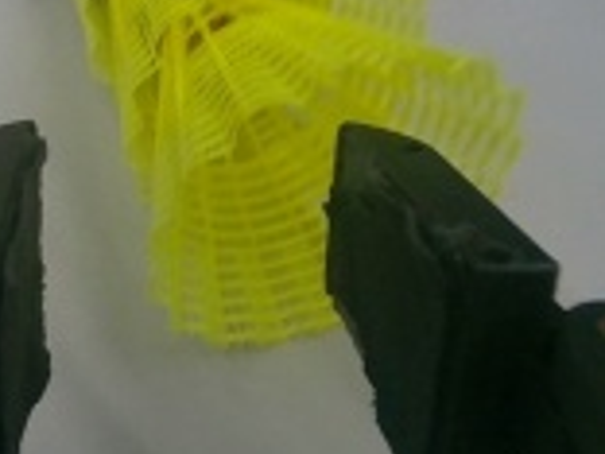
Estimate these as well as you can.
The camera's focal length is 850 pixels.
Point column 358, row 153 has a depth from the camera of 9.7 cm.
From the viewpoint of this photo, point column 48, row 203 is 16.6 cm away.
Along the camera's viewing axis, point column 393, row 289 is 8.9 cm out.
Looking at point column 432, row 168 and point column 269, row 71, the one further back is point column 269, row 71.
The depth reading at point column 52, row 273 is 15.7 cm.
